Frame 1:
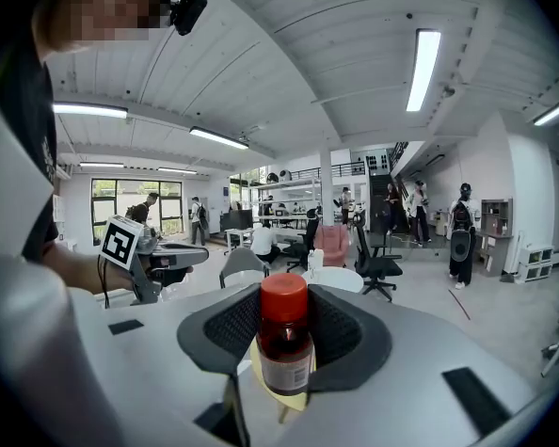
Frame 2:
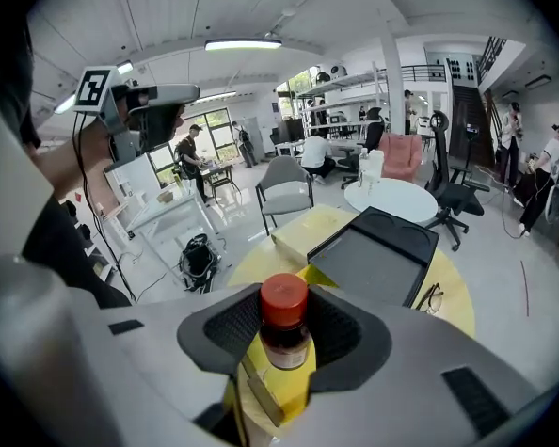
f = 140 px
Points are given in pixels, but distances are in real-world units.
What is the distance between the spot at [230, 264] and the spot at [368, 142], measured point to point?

roughly 7.4 ft

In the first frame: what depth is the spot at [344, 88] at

roughly 4.5 ft

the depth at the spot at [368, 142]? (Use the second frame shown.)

roughly 5.0 ft

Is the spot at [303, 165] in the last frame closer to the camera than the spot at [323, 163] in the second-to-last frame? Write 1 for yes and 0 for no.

1

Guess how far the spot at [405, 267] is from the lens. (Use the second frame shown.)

roughly 0.7 ft

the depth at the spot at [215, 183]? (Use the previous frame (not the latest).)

roughly 17.6 ft

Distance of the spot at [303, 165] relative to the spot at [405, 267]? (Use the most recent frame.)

roughly 7.8 ft

